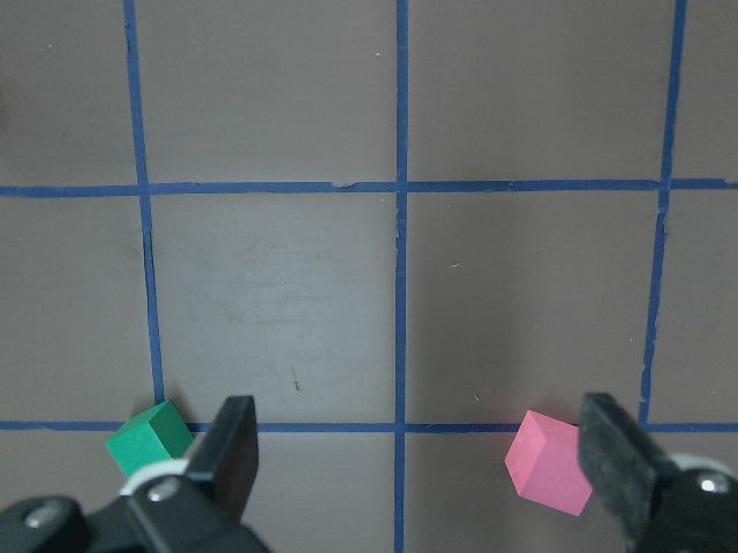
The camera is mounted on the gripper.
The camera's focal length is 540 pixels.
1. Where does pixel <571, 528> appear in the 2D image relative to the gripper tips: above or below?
below
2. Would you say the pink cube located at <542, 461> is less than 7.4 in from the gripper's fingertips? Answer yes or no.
no
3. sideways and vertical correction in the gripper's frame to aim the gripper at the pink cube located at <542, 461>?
4.9 in right / 7.2 in down
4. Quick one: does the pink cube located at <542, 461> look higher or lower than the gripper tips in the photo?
lower
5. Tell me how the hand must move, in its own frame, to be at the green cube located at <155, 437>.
8.6 in left / 6.7 in down / 11.3 in forward
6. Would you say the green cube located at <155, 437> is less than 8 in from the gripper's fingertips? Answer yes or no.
no
